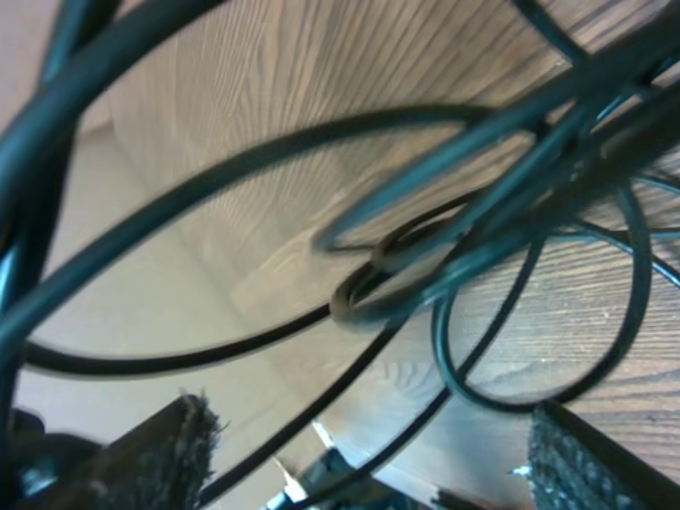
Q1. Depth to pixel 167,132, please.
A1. Approximately 63.1 cm

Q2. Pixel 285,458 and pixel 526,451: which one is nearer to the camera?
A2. Pixel 526,451

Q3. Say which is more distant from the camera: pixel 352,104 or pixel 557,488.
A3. Pixel 352,104

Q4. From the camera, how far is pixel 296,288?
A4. Approximately 56.7 cm

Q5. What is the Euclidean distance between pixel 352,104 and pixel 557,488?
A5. Approximately 25.0 cm

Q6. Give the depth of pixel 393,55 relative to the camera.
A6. Approximately 23.9 cm

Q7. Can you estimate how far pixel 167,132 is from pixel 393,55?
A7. Approximately 47.2 cm

